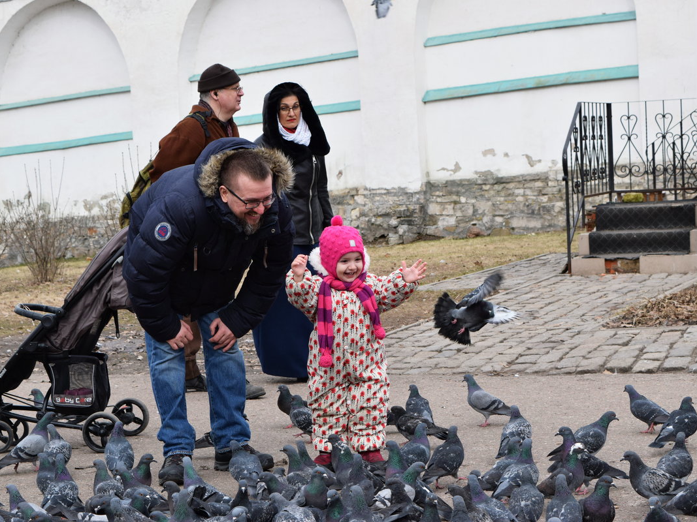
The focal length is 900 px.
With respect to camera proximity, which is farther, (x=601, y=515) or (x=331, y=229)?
(x=331, y=229)

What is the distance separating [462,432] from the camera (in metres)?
5.38

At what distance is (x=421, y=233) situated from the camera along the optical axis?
18.9m

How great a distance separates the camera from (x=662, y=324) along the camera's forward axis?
7977 mm

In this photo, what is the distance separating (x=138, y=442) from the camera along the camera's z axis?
5.51 metres

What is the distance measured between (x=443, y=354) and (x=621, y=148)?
34.5ft

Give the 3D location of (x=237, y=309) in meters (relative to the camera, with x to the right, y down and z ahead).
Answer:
(-0.59, 0.26, 4.74)

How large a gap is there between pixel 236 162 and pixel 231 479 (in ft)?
5.45

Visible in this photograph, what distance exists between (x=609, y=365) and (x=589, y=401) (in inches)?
37.4

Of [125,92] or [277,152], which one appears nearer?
[277,152]

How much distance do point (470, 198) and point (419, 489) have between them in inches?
585

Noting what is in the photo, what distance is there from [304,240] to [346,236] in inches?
71.7

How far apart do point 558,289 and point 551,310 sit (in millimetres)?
1509

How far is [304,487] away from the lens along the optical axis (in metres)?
3.77

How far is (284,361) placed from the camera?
662 cm

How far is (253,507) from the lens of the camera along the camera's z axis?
3.60 metres

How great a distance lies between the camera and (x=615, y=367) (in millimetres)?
6573

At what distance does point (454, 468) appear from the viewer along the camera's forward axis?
14.2 feet

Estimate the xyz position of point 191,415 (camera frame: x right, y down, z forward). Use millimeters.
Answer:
(-1052, 1037, 6004)

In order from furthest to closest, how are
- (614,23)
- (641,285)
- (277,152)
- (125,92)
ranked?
(125,92), (614,23), (641,285), (277,152)

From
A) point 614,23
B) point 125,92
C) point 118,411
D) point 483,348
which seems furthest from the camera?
point 125,92

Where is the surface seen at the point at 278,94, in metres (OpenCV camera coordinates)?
(-0.48, -1.14, 6.15)

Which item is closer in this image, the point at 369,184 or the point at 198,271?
the point at 198,271
